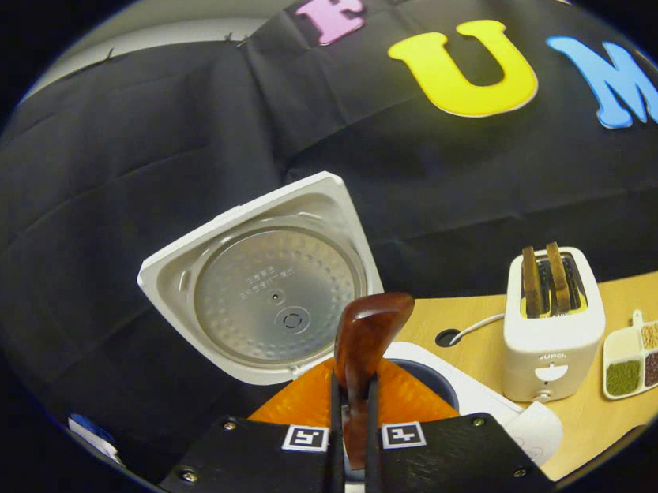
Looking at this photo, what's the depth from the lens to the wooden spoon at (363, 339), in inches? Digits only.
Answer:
3.5
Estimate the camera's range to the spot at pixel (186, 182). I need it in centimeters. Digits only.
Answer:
69.4
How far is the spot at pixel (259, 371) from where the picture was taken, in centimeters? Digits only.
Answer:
26.1
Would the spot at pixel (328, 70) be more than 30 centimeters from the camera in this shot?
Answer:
yes
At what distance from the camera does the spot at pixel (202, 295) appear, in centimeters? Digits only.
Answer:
21.5
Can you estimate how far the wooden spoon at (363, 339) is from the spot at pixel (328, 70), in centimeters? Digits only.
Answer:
77.6
